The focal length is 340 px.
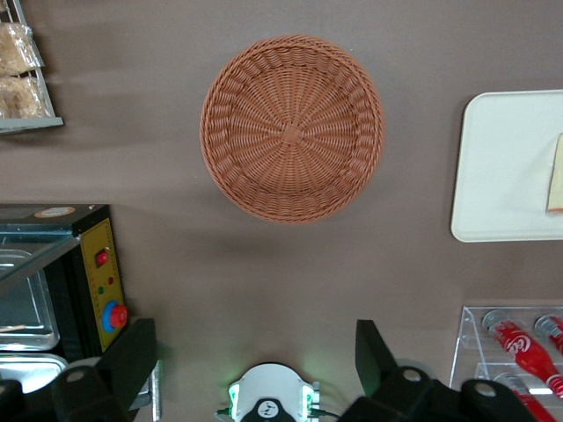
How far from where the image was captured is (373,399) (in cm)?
8.9

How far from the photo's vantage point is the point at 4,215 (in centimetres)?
57.2

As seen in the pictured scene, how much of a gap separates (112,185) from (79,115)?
5.15 inches

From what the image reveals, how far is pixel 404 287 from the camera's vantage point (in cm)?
68.0

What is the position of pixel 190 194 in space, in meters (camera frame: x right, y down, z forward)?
(-0.174, -0.039, 0.636)

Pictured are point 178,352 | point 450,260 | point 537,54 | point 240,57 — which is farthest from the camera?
point 178,352

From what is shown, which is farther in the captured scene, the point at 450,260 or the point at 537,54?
the point at 450,260

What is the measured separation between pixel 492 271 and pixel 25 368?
87.8 centimetres

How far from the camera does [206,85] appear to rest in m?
0.575

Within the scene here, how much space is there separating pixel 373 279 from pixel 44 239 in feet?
1.899

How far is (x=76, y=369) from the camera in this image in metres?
0.108

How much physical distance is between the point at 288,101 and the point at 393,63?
18.2 cm

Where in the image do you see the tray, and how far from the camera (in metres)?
(501, 176), 0.604 metres

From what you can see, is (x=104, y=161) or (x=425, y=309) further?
(x=425, y=309)

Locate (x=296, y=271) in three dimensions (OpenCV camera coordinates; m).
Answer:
(0.024, 0.110, 0.677)

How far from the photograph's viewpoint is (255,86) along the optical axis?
0.559 metres

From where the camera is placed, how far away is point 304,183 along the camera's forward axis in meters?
0.607

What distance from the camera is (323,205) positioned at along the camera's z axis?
1.935 feet
